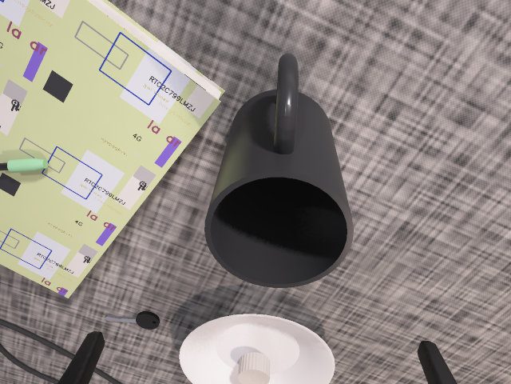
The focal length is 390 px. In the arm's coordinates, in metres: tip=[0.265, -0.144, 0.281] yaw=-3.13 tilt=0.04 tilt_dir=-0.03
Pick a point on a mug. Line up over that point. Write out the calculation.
Mug: pixel (279, 210)
Spot straight below the gripper: (274, 111)
Offset right in the picture ≈ 0.006 m
Offset up in the picture ≈ -0.056 m
Picture right, in the arm's axes = (cos(yaw), sin(yaw)) = (cos(-3.13), sin(-3.13)) = (-1.000, -0.012)
Picture up, in the arm's axes = (-sin(yaw), cos(yaw)) = (0.012, -1.000)
Move = offset right × picture right + offset up × picture up = 0.006 × (-1.000, -0.012) + (-0.056) × (0.012, -1.000) = (-0.007, 0.056) m
Goal = tip + move = (0.265, -0.144) + (-0.007, 0.056) = (0.258, -0.088) m
Distance to move = √((-0.007)² + 0.056²) = 0.056 m
Lined up before moving (within 0.02 m)? 0.056 ≥ 0.02, so no
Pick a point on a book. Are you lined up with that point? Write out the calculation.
Book: pixel (85, 130)
Spot straight below the gripper: (274, 111)
Offset right in the picture ≈ -0.128 m
Offset up in the picture ≈ -0.010 m
Picture right, in the arm's axes = (cos(yaw), sin(yaw)) = (cos(-3.13), sin(-3.13)) = (-1.000, -0.012)
Picture up, in the arm's axes = (-sin(yaw), cos(yaw)) = (0.012, -1.000)
Move = offset right × picture right + offset up × picture up = -0.128 × (-1.000, -0.012) + (-0.010) × (0.012, -1.000) = (0.128, 0.012) m
Goal = tip + move = (0.265, -0.144) + (0.128, 0.012) = (0.393, -0.132) m
Distance to move = √(0.128² + 0.012²) = 0.129 m
Lined up (within 0.02 m)? 0.129 ≥ 0.02, so no
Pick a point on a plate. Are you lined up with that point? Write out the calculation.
Plate: pixel (255, 334)
Spot straight below the gripper: (274, 111)
Offset right in the picture ≈ -0.012 m
Offset up in the picture ≈ -0.242 m
Picture right, in the arm's axes = (cos(yaw), sin(yaw)) = (cos(-3.13), sin(-3.13)) = (-1.000, -0.012)
Picture up, in the arm's axes = (-sin(yaw), cos(yaw)) = (0.012, -1.000)
Move = offset right × picture right + offset up × picture up = -0.012 × (-1.000, -0.012) + (-0.242) × (0.012, -1.000) = (0.009, 0.242) m
Goal = tip + move = (0.265, -0.144) + (0.009, 0.242) = (0.274, 0.098) m
Distance to move = √(0.009² + 0.242²) = 0.242 m
Lined up (within 0.02 m)? 0.242 ≥ 0.02, so no
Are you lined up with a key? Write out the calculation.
Key: pixel (140, 319)
Spot straight below the gripper: (274, 111)
Offset right in the picture ≈ -0.130 m
Offset up in the picture ≈ -0.229 m
Picture right, in the arm's axes = (cos(yaw), sin(yaw)) = (cos(-3.13), sin(-3.13)) = (-1.000, -0.012)
Picture up, in the arm's axes = (-sin(yaw), cos(yaw)) = (0.012, -1.000)
Move = offset right × picture right + offset up × picture up = -0.130 × (-1.000, -0.012) + (-0.229) × (0.012, -1.000) = (0.127, 0.231) m
Goal = tip + move = (0.265, -0.144) + (0.127, 0.231) = (0.392, 0.087) m
Distance to move = √(0.127² + 0.231²) = 0.264 m
Lined up (within 0.02 m)? 0.264 ≥ 0.02, so no
